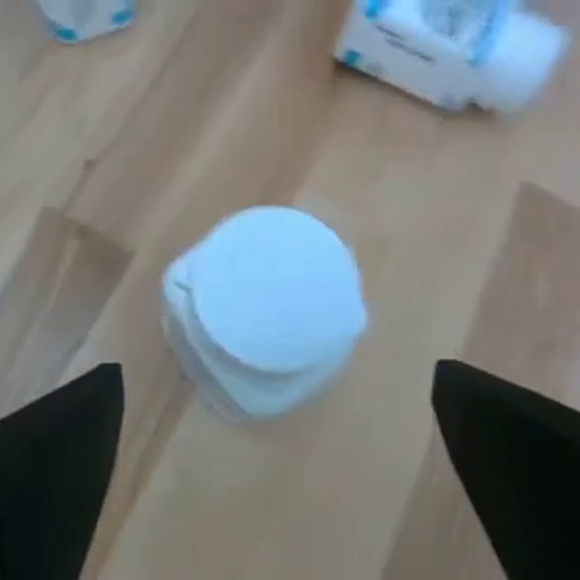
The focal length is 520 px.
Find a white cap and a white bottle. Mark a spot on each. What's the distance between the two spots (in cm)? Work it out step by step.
White cap: at (532, 41), depth ≈ 20.9 cm
White bottle: at (468, 50), depth ≈ 20.4 cm
Offset in the image plane ≈ 2.9 cm
Depth offset = 20.9 − 20.4 = 0.5 cm
Straight-line distance = √(offset in the image plane² + depth offset²) = √(2.9² + 0.5²) = 2.9 cm
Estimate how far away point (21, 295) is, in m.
0.191
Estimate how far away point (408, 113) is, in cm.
23.6
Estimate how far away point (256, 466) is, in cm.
18.6
